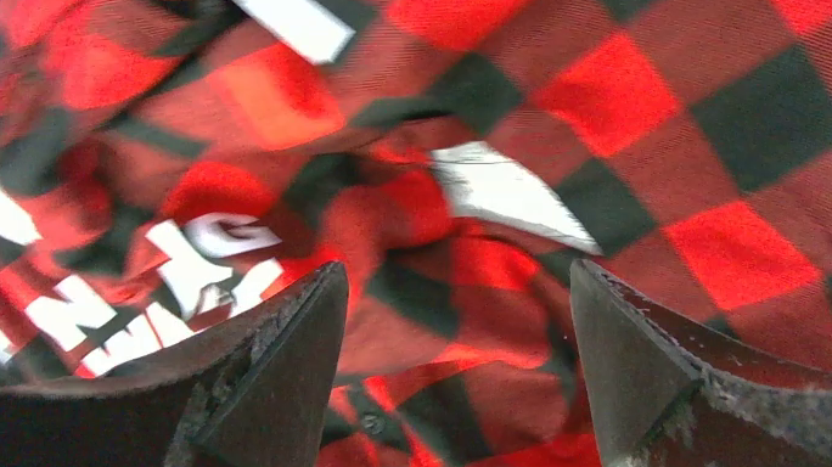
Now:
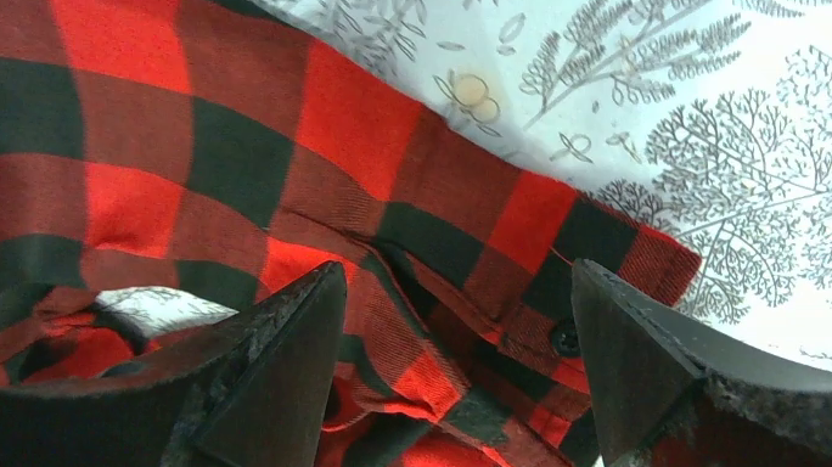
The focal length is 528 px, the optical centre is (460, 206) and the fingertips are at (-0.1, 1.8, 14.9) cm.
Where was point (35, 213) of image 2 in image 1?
[520, 44]
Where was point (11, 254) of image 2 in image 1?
[464, 65]
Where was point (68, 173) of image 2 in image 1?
[587, 28]
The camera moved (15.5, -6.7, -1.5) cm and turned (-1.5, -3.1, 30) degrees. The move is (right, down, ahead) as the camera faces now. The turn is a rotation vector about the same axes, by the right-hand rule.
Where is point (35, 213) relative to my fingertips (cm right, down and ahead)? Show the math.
Same point in image 1: (520, 44)
Lens distortion: small
With the camera's turn undone = (520, 44) rotated by (1.5, 3.1, -30) degrees = (454, 13)
Shift in x = 454 - 35 = 419 px
Pixels from centre = 454 - 460 = -6 px
Depth = (focal length × move right - pixels from centre × move ahead) / shift = (528 × 15.5 - (-6) × (-1.5)) / 419 = (8184 - 9) / 419 = 8175 / 419 = 19.5 cm
Right of the camera ≈ -15.9 cm
Down from the camera ≈ 0.2 cm
Offset = (right, down, depth) - fingertips = (-15.9, 0.2, 19.5) - (-0.1, 1.8, 14.9) = (-15.8, -1.6, 4.6) cm
Between the fingers? no
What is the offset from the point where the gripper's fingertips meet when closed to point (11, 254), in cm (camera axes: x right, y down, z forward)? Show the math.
Same point in image 1: (464, 65)
Lens distortion: small
With the camera's turn undone = (464, 65) rotated by (1.5, 3.1, -30) degrees = (416, 61)
Shift in x = 416 - 11 = 405 px
Pixels from centre = 416 - 460 = -44 px
Depth = (focal length × move right - pixels from centre × move ahead) / shift = (528 × 15.5 - (-44) × (-1.5)) / 405 = (8184 - 66) / 405 = 8118 / 405 = 20.0 cm
Right of the camera ≈ -17.3 cm
Down from the camera ≈ 1.8 cm
Offset = (right, down, depth) - fingertips = (-17.3, 1.8, 20.0) - (-0.1, 1.8, 14.9) = (-17.2, 0.0, 5.1) cm
Between the fingers? no
